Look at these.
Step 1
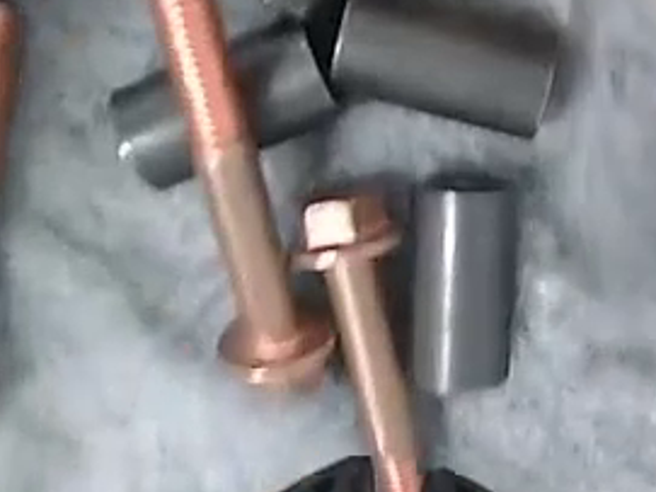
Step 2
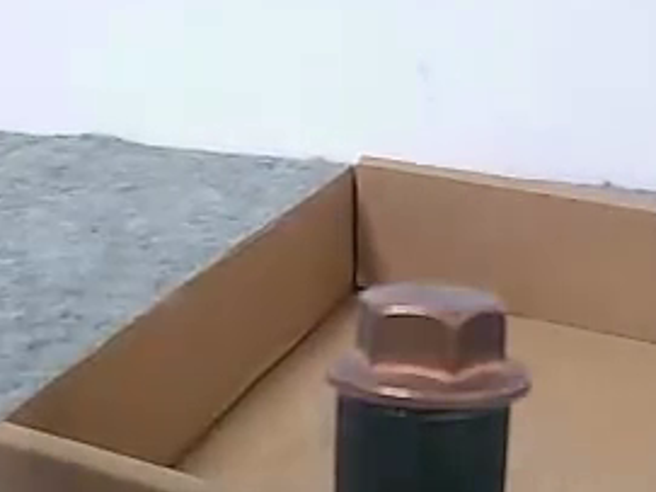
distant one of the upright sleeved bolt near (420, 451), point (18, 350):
point (18, 350)
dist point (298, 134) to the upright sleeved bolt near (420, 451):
36.9 centimeters
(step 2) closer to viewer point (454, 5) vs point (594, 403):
point (594, 403)
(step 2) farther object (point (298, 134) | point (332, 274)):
point (298, 134)
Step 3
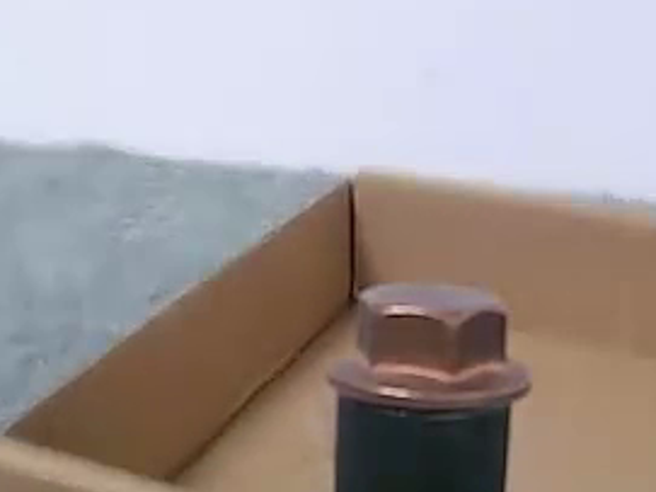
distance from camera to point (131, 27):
47.4 centimeters
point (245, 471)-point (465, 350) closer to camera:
point (465, 350)
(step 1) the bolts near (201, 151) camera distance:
17.7 centimeters
